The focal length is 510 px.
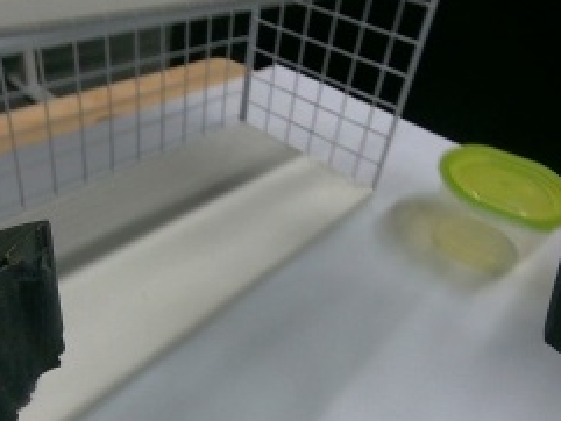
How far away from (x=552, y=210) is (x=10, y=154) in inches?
16.63

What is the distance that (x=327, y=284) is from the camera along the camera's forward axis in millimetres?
350

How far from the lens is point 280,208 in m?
0.39

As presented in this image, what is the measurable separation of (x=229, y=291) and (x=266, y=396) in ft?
0.23

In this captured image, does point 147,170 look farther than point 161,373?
Yes

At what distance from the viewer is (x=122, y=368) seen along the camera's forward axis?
25.3 centimetres

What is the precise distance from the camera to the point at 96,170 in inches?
15.75

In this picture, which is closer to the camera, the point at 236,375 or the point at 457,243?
the point at 236,375

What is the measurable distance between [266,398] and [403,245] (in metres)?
0.18

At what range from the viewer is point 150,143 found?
0.45 metres

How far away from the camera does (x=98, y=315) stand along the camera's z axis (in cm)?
27.7

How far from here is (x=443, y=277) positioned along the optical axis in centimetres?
37.7

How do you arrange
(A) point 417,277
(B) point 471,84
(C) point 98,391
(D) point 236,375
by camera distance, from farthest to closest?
(B) point 471,84 > (A) point 417,277 > (D) point 236,375 > (C) point 98,391

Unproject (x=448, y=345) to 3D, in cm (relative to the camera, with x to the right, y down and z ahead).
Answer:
(10.7, 8.6, 32.5)

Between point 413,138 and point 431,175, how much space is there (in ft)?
0.24

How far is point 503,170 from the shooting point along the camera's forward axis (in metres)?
0.40

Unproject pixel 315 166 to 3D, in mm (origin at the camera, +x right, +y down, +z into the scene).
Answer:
(30, -39, 447)

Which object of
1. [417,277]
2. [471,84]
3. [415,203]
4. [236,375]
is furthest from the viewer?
[471,84]

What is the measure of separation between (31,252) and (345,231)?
337mm

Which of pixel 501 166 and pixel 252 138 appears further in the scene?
pixel 252 138

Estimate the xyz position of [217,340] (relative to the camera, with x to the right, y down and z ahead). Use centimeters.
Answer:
(-3.7, 7.7, 29.4)

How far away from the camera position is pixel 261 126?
1.681 feet

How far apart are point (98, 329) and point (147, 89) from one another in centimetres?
36.6
